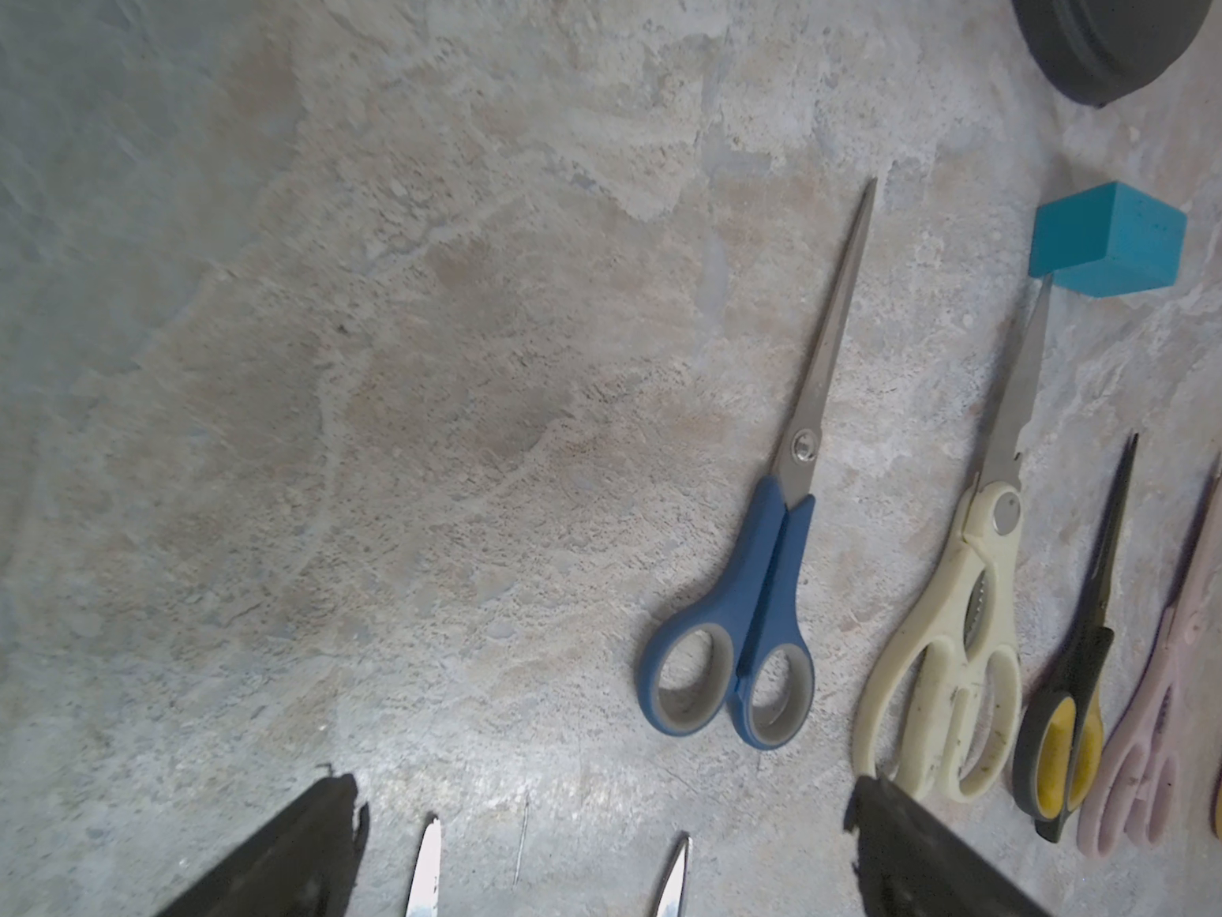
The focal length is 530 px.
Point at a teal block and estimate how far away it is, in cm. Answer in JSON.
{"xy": [1110, 234], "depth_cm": 18.3}
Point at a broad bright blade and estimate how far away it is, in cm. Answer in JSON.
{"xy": [425, 873], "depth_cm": 13.9}
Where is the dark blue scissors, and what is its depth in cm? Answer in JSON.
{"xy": [747, 614], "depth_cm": 16.0}
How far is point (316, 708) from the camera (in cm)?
12.4
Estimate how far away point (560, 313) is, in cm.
13.6
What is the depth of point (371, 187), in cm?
11.6
